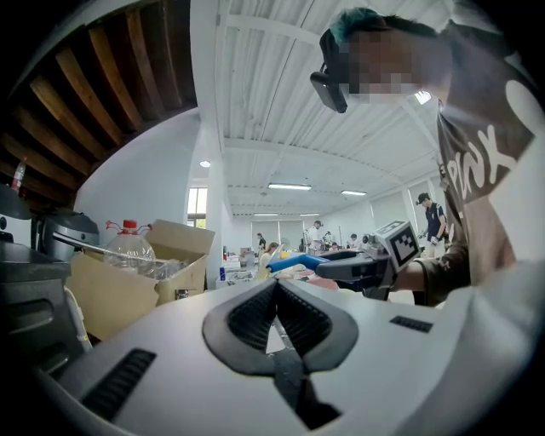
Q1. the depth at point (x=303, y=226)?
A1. 5.29 metres

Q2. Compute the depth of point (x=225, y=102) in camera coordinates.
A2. 1.28 metres

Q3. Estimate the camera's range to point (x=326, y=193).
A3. 4.50 metres

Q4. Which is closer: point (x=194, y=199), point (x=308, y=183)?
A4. Point (x=308, y=183)

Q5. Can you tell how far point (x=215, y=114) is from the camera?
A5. 1.24 metres

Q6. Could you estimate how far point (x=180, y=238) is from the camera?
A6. 0.91 metres

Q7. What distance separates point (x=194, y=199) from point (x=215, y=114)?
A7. 4.82 metres

